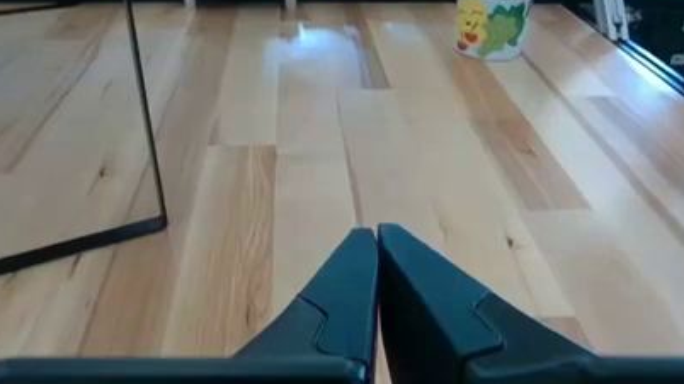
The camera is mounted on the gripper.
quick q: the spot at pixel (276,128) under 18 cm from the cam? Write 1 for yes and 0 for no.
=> 0
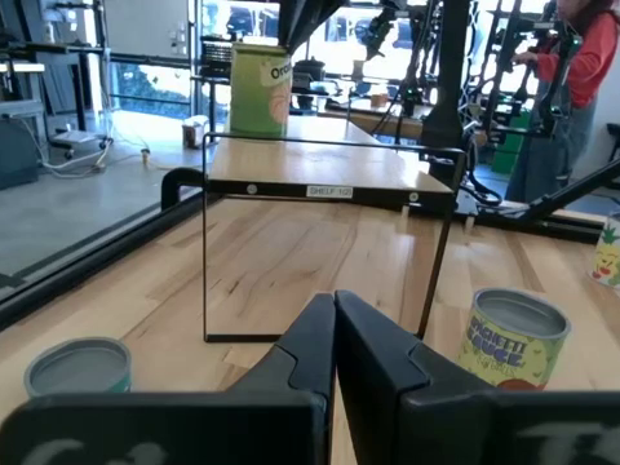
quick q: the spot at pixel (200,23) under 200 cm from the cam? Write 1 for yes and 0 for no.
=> 0
